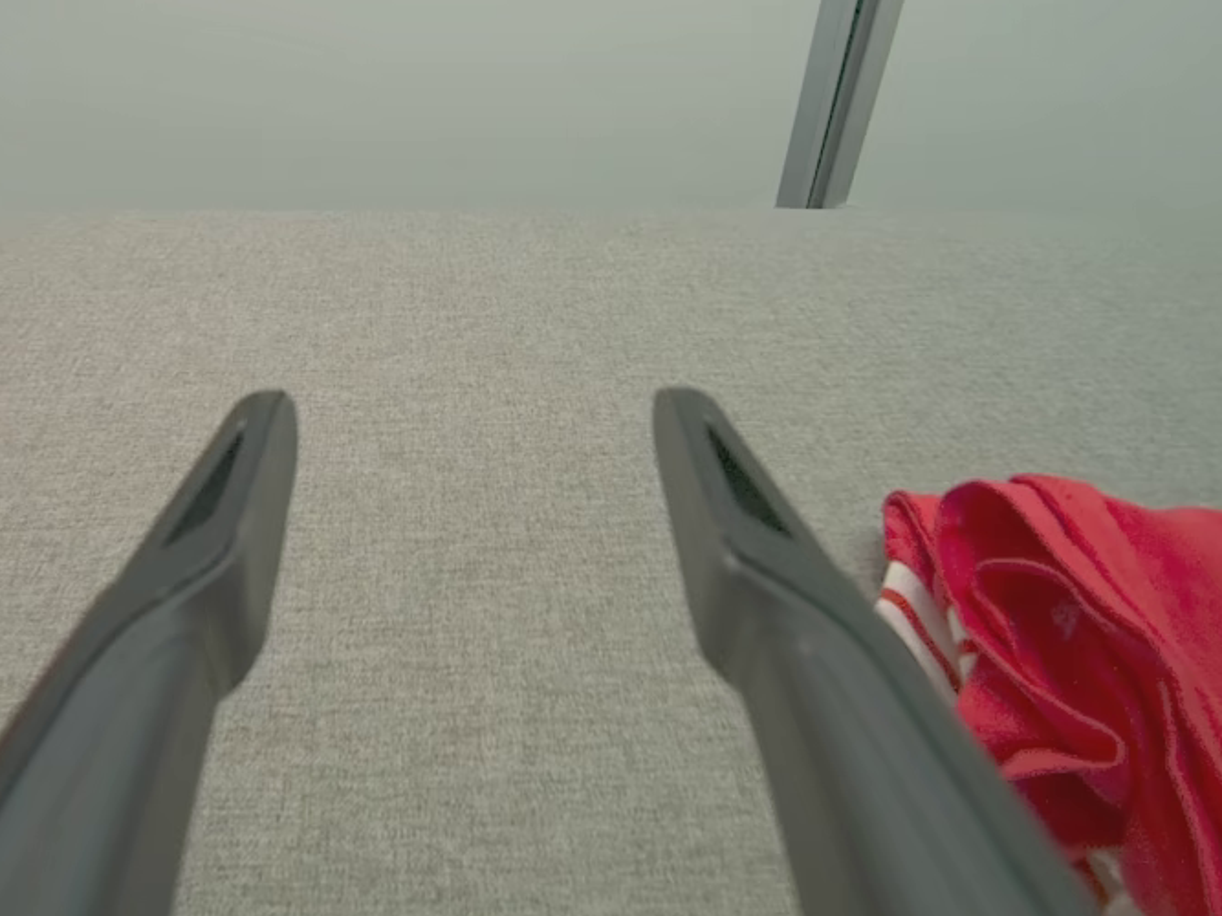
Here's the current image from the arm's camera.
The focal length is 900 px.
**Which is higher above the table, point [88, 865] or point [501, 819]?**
point [88, 865]

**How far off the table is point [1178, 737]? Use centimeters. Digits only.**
4.4

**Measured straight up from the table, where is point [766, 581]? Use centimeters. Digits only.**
12.1

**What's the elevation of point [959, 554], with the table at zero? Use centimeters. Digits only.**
3.8

